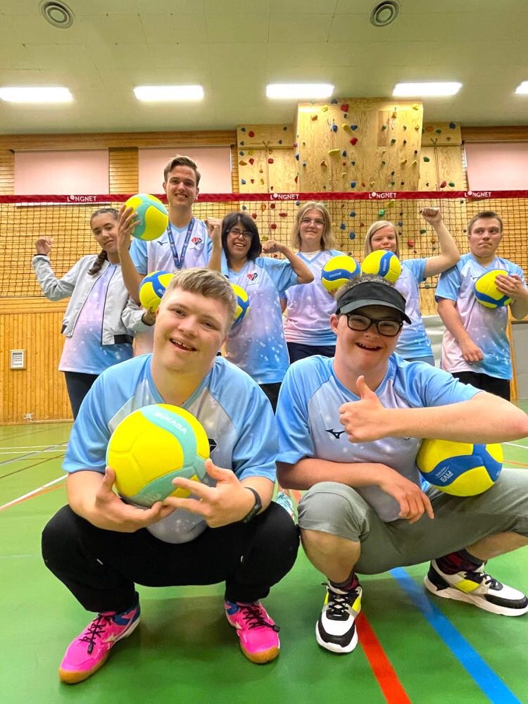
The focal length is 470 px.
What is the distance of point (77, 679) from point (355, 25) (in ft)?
32.5

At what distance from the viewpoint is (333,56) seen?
29.8 feet

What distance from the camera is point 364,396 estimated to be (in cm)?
152

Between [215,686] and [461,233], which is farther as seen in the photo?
[461,233]

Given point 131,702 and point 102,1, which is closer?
point 131,702

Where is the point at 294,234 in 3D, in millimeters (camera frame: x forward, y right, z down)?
(4137, 270, -1041)

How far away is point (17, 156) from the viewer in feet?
36.3

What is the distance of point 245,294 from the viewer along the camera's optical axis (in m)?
3.34

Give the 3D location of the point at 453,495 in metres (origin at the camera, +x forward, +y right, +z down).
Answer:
(1.75, 0.71, 0.54)

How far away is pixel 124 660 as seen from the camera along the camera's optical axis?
1.52 meters

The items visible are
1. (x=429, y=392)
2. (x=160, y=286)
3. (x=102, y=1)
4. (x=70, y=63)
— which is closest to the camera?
(x=429, y=392)

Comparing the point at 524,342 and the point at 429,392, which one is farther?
the point at 524,342

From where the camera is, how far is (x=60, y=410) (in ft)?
34.6

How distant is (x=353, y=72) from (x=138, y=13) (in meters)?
4.27

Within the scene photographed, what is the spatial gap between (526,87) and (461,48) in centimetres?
234

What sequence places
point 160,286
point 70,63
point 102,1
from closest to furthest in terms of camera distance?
point 160,286 → point 102,1 → point 70,63

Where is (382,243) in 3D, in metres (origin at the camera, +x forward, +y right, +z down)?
(3.79, 0.96, -0.88)

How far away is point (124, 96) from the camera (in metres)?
9.98

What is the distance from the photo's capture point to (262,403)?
163 centimetres

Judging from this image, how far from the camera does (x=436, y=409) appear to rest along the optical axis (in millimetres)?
1494

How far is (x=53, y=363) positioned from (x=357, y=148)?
26.9ft

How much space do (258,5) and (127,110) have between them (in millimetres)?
3995

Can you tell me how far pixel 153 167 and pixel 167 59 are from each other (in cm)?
260
